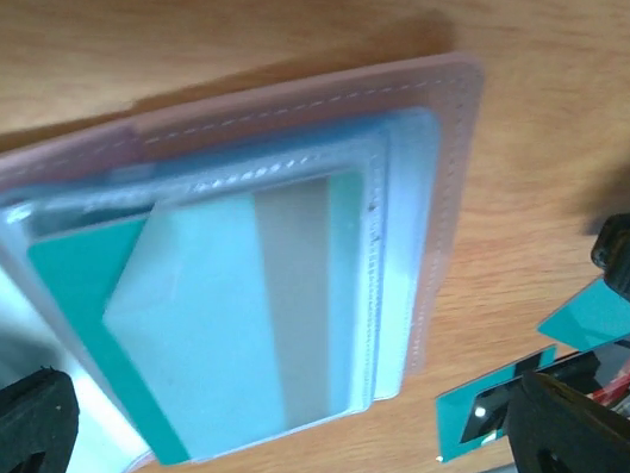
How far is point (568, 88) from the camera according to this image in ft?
0.33

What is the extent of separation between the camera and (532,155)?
10.9 centimetres

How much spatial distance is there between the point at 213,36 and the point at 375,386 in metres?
0.12

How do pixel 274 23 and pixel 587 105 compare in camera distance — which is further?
pixel 587 105

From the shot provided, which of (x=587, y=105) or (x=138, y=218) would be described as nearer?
(x=138, y=218)

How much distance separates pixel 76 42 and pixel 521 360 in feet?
0.60

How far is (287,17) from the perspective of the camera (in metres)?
0.07

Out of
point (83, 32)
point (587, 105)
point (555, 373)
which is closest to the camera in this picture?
point (83, 32)

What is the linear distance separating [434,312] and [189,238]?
0.287ft

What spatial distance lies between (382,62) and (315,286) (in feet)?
0.16

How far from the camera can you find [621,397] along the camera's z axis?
10.55 inches

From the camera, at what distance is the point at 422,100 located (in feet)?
0.29

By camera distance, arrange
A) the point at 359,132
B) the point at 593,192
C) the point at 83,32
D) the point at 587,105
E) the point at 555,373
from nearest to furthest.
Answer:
1. the point at 83,32
2. the point at 359,132
3. the point at 587,105
4. the point at 593,192
5. the point at 555,373

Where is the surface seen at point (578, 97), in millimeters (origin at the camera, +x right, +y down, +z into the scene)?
(56, -30, 102)

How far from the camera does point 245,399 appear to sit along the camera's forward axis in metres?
0.12

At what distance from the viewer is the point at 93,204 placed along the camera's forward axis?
7.0 centimetres

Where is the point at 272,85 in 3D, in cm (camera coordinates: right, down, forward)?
(-0.7, -2.5, 7.6)

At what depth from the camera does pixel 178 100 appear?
7.2 cm

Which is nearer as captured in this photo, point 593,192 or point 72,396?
point 72,396

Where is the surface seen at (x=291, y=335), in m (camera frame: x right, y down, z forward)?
(-0.006, 0.023, 0.110)

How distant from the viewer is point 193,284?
0.281 feet
